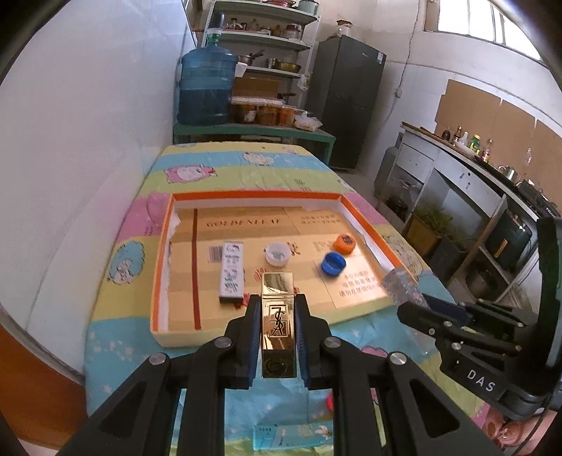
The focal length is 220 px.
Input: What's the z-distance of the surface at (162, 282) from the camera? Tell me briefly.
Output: Maybe 20.0 cm.
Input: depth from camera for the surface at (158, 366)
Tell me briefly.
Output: Roughly 6.2 cm from the viewpoint.
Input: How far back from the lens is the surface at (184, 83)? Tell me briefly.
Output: 68.5 cm from the camera.
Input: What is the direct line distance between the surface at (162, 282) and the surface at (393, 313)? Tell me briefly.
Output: About 27.1 cm, straight-line.
